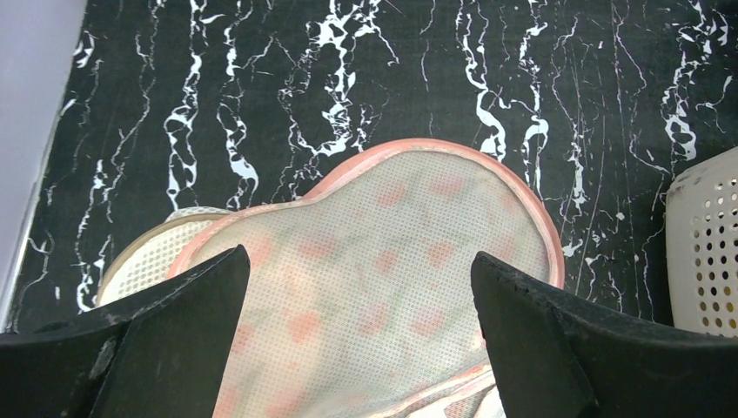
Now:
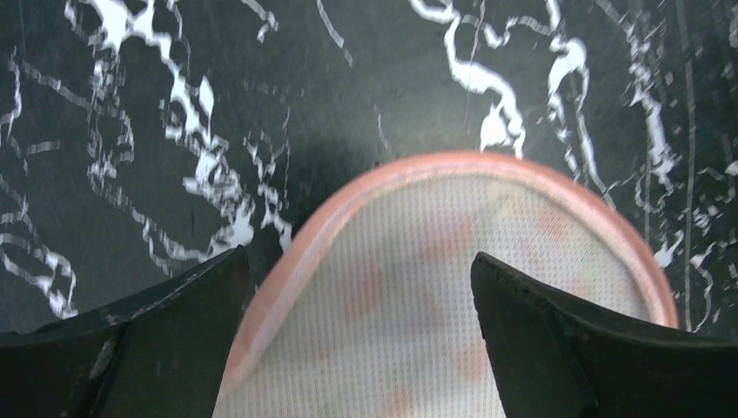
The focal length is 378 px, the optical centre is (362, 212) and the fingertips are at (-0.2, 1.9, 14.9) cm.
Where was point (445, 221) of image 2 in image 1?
[448, 177]
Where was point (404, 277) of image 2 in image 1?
[416, 195]
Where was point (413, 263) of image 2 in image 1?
[424, 191]
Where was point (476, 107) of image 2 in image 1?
[483, 132]
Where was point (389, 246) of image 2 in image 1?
[414, 178]
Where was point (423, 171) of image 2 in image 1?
[445, 148]
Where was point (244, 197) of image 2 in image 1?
[348, 129]
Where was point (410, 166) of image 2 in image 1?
[439, 144]
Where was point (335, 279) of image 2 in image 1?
[378, 181]
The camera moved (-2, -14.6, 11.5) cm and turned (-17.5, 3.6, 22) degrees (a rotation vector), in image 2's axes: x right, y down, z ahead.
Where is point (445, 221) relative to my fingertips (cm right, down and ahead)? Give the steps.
Same point in image 1: (448, 177)
Lens distortion: small
Corrected for the turn = (448, 177) rotated by (17.5, -3.6, -22) degrees = (386, 28)
Shift in y = 28 - 221 = -193 px
Pixels from centre = 28 - 212 = -184 px
Depth = (focal length × move down - pixels from centre × move ahead) / shift = (378 × (-14.6) - (-184) × 11.5) / (-193) = (-5518.8 - (-2116)) / (-193) = -3402.8 / (-193) = 17.6 cm
Right of the camera = (x - centre x) × depth / focal length = (445 - 362) × 17.6 / 378 = 3.9 cm
Down from the camera = (y - centre y) × depth / focal length = (221 - 212) × 17.6 / 378 = 0.4 cm
From the fingertips = (right, down, depth) - fingertips = (3.9, 0.4, 17.6) - (-0.2, 1.9, 14.9) = (4.1, -1.5, 2.7) cm
Between the fingers? no
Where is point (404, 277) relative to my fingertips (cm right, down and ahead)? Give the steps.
Same point in image 1: (416, 195)
Lens distortion: small
Corrected for the turn = (416, 195) rotated by (17.5, -3.6, -22) degrees = (361, 61)
Shift in y = 61 - 277 = -216 px
Pixels from centre = 61 - 212 = -151 px
Depth = (focal length × move down - pixels from centre × move ahead) / shift = (378 × (-14.6) - (-151) × 11.5) / (-216) = (-5518.8 - (-1736.5)) / (-216) = -3782.3 / (-216) = 17.5 cm
Right of the camera = (x - centre x) × depth / focal length = (404 - 362) × 17.5 / 378 = 1.9 cm
Down from the camera = (y - centre y) × depth / focal length = (277 - 212) × 17.5 / 378 = 3.0 cm
From the fingertips = (right, down, depth) - fingertips = (1.9, 3.0, 17.5) - (-0.2, 1.9, 14.9) = (2.1, 1.1, 2.6) cm
Between the fingers? no
